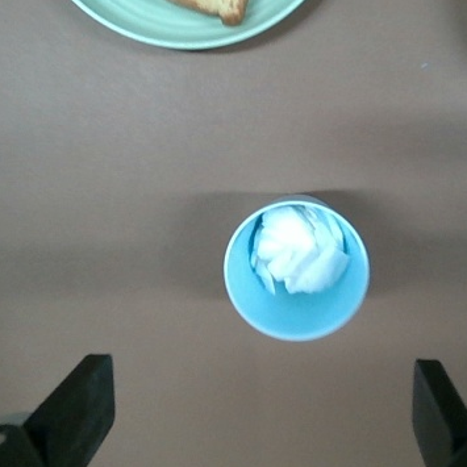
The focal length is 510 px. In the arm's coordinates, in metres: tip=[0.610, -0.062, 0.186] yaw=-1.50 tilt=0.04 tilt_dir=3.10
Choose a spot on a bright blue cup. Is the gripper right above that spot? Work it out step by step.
Bright blue cup: pixel (284, 316)
Going straight down, the gripper lands at: (280, 264)
Offset right in the image ≈ 0.002 m
Offset up in the image ≈ -0.026 m
Image right, in the arm's axes = (cos(yaw), sin(yaw)) = (cos(-1.50), sin(-1.50)) = (0.071, -0.997)
Image up, in the arm's axes = (-sin(yaw), cos(yaw)) = (0.997, 0.071)
Move = offset right * image right + offset up * image up = 0.002 * (0.071, -0.997) + (-0.026) * (0.997, 0.071) = (-0.026, -0.004) m
New position = tip + move = (0.610, -0.062) + (-0.026, -0.004) = (0.584, -0.066) m
Distance to move = sqrt((-0.026)^2 + (-0.004)^2) = 0.026 m
Lined up (within 0.02 m)? 0.026 >= 0.02, so no
